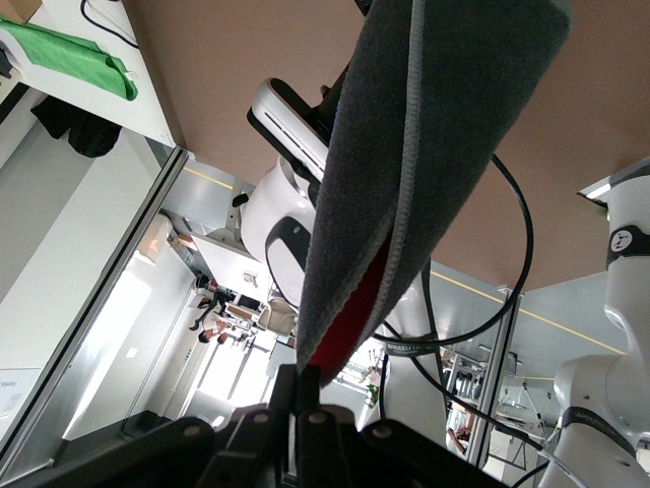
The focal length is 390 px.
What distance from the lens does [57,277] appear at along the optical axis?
2.519m

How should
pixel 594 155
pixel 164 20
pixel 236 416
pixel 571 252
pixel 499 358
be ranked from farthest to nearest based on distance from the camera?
pixel 499 358
pixel 571 252
pixel 164 20
pixel 594 155
pixel 236 416

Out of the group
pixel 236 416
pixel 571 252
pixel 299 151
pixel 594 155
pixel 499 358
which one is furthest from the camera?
pixel 499 358

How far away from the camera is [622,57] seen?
1.630 ft

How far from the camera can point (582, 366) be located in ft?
2.005

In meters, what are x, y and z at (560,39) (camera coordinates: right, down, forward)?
(0.091, -0.081, 0.153)

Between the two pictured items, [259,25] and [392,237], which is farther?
[259,25]

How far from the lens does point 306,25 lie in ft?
2.078

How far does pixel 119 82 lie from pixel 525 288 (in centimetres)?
131.7

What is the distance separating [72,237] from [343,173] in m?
2.889

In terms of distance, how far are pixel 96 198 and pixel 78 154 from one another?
0.335 metres

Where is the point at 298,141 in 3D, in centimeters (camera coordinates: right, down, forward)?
(-2.3, -8.0, 30.2)

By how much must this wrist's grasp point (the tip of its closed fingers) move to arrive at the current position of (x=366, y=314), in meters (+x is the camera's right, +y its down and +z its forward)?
(0.026, -0.033, -0.009)

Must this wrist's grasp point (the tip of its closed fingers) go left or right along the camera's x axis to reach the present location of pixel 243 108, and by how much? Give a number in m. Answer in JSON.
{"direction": "left", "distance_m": 0.186}

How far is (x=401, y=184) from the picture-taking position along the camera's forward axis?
0.145 m

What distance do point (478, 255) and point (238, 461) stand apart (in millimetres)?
1171

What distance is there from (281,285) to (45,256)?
2.563 meters

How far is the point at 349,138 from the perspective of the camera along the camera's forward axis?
15.2cm

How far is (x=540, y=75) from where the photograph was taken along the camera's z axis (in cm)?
15.3

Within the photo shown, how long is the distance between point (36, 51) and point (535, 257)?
1.425m

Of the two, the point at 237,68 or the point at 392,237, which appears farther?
the point at 237,68

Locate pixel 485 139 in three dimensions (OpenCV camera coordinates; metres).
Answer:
(0.060, -0.040, 0.148)

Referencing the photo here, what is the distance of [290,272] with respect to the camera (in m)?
0.387

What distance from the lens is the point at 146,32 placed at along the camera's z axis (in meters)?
0.791

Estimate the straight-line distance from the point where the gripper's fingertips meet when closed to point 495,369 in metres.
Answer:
1.351

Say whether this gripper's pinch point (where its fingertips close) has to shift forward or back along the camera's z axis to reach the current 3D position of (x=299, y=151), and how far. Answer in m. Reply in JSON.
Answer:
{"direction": "forward", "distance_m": 0.145}
